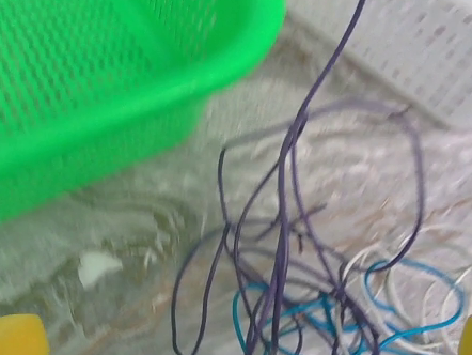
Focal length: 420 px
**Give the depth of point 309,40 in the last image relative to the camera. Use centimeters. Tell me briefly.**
About 31 centimeters.

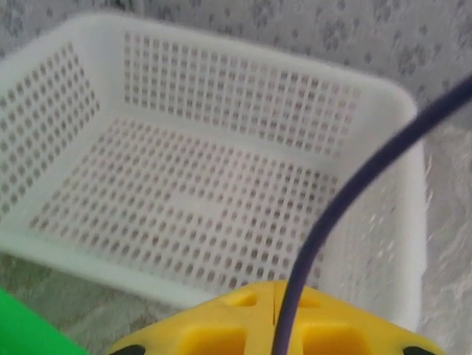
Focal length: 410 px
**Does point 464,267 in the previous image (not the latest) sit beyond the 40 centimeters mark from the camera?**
No

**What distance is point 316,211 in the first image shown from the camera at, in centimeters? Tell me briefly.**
Depth: 24 centimeters.

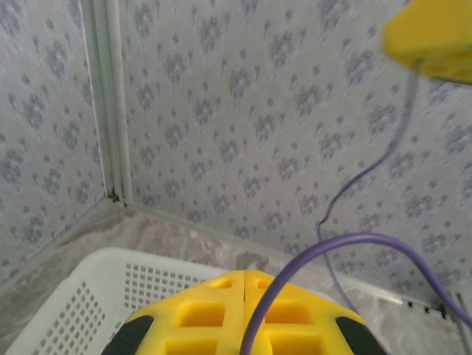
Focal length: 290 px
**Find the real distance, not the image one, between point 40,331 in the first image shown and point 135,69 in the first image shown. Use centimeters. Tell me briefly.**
I'd say 21 centimeters.

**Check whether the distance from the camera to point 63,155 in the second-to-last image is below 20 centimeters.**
No

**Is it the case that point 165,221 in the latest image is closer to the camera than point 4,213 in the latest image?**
No

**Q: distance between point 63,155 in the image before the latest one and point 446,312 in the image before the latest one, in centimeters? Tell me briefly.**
Approximately 38 centimeters.

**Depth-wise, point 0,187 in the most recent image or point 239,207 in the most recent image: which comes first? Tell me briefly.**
Point 0,187 in the most recent image is closest.

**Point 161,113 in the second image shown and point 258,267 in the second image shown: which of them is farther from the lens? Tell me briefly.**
Point 161,113 in the second image shown, it's more distant.

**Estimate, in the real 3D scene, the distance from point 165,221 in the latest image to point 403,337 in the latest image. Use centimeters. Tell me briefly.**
It's about 47 centimeters.

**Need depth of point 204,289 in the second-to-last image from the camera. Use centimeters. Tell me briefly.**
Approximately 34 centimeters.

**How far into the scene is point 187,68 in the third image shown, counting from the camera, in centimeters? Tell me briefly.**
Roughly 49 centimeters.

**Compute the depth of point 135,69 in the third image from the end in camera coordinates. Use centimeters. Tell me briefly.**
27 centimeters, roughly.

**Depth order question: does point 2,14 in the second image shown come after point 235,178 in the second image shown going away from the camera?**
Yes

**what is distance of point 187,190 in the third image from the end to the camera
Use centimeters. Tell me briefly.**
The camera is 24 centimeters from point 187,190 in the third image from the end.

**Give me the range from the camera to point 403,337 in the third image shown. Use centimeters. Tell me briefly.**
46 centimeters from the camera.

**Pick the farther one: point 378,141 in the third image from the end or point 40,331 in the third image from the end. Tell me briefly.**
Point 378,141 in the third image from the end is more distant.

